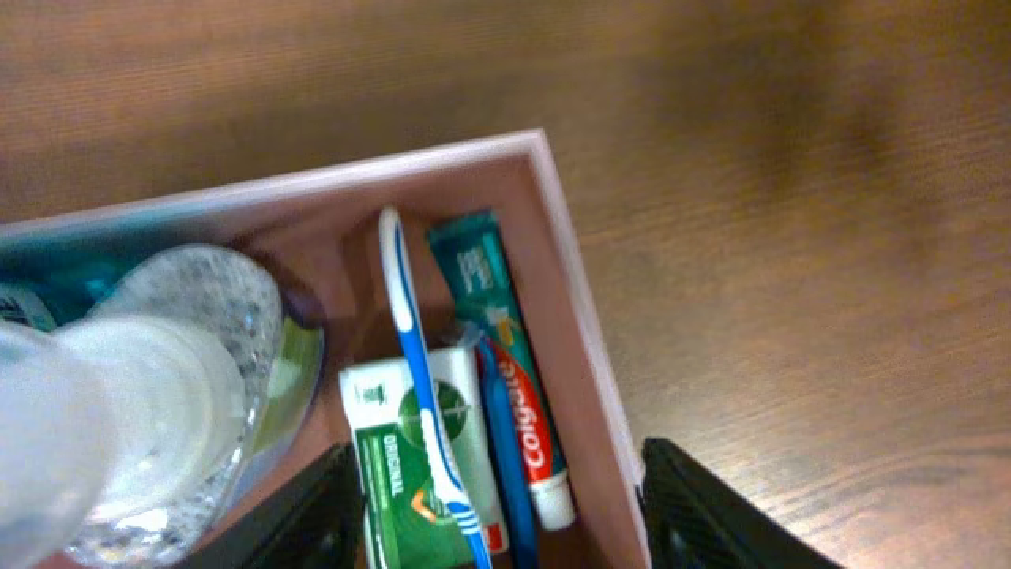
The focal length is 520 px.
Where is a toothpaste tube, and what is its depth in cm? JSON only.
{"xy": [465, 242], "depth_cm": 24.6}
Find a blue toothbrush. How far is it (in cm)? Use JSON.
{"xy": [451, 492], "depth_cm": 20.5}
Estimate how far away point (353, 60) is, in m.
0.254
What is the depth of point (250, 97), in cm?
24.2
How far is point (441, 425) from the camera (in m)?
0.209
